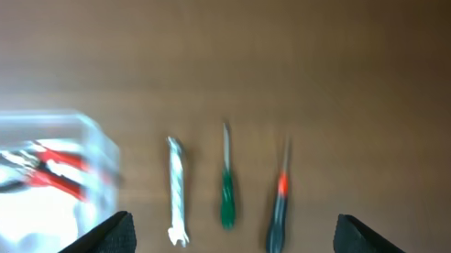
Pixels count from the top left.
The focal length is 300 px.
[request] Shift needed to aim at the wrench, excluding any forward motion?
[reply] 2.9 inches to the left and 8.3 inches down
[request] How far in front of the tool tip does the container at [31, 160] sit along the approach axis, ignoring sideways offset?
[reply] 10.1 inches
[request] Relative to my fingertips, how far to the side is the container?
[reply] 10.5 inches to the left
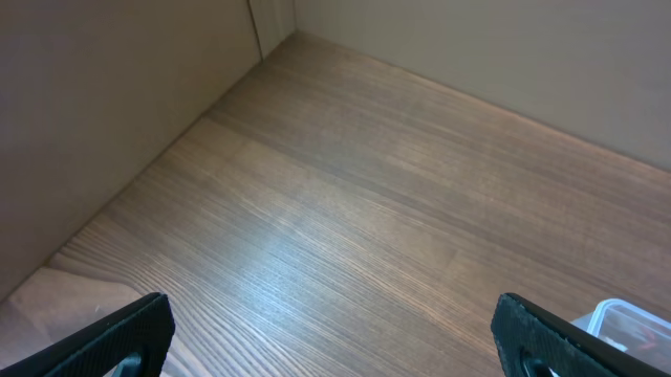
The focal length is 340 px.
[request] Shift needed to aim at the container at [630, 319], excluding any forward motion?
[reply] 11.3 inches to the right and 7.3 inches down
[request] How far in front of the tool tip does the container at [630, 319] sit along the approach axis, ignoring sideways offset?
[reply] 6.6 inches
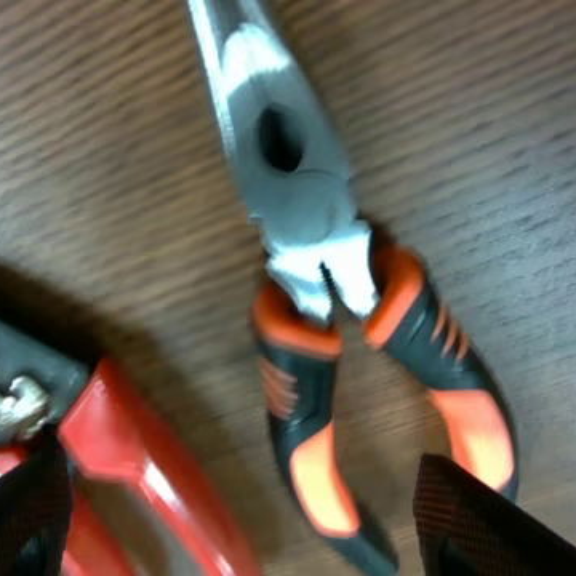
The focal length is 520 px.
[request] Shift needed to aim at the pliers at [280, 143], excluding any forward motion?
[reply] 0.3 inches to the right and 2.2 inches up
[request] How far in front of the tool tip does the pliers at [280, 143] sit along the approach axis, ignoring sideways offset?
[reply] 0.7 inches
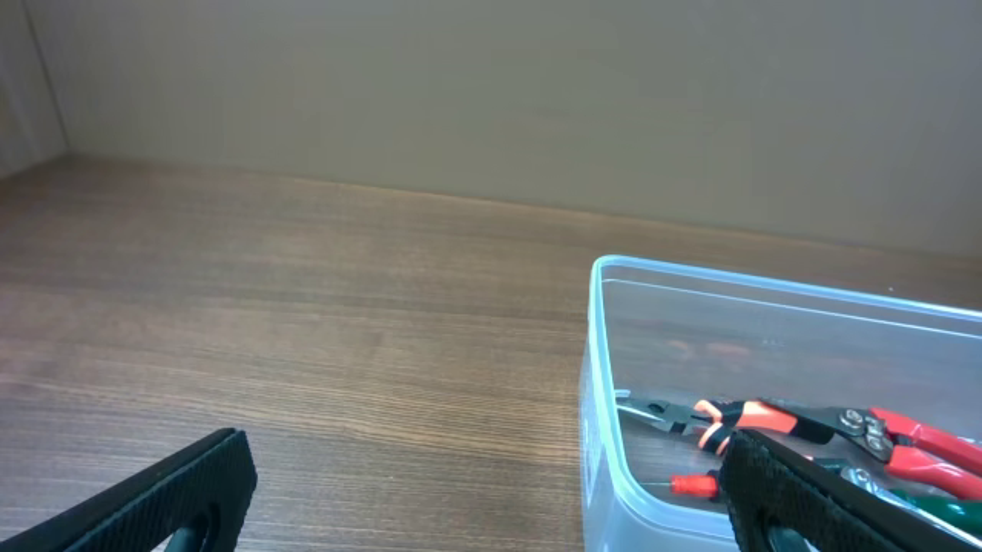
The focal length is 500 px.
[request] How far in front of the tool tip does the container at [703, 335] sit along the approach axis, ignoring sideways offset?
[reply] 9.2 inches
